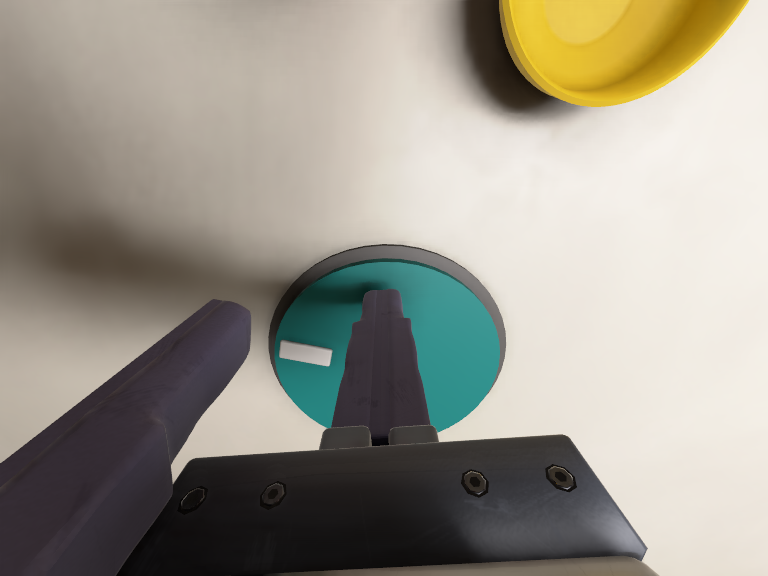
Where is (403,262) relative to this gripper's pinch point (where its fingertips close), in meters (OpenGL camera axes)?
(0.013, 0.025, -0.008)

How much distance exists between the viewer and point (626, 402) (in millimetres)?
242

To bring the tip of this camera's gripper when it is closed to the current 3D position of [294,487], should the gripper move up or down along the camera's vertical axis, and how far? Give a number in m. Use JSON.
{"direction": "down", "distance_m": 0.029}

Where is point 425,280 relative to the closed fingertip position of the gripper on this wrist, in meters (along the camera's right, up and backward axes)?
(0.028, 0.014, -0.012)

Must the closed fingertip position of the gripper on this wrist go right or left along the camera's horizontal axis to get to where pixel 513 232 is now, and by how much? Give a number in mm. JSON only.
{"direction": "right", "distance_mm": 85}

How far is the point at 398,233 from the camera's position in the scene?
18.1cm

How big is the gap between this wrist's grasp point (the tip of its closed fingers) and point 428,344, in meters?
0.057

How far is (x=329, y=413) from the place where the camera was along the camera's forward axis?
0.232 metres

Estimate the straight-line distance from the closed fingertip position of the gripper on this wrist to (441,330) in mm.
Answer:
55

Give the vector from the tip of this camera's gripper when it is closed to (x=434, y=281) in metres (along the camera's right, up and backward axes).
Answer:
(0.034, 0.013, -0.013)

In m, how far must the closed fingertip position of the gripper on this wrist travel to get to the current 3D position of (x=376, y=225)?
0.050

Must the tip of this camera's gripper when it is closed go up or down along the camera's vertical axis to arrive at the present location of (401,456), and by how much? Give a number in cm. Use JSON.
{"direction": "down", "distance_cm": 2.5}

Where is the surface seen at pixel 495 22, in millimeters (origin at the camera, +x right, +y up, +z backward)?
(55, 131, -136)

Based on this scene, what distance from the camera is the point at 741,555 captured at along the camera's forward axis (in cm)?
35.1

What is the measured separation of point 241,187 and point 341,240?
68 millimetres

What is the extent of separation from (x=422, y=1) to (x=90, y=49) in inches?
6.71

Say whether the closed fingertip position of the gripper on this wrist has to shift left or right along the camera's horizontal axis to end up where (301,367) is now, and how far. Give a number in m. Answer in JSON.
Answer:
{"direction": "left", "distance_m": 0.063}

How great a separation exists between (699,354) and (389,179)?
11.02 inches

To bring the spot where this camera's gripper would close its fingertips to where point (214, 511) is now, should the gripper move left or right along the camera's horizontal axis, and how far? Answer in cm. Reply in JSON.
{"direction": "left", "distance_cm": 3.0}

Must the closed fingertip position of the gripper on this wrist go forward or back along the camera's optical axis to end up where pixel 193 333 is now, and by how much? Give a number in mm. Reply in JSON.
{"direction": "back", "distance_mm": 108}
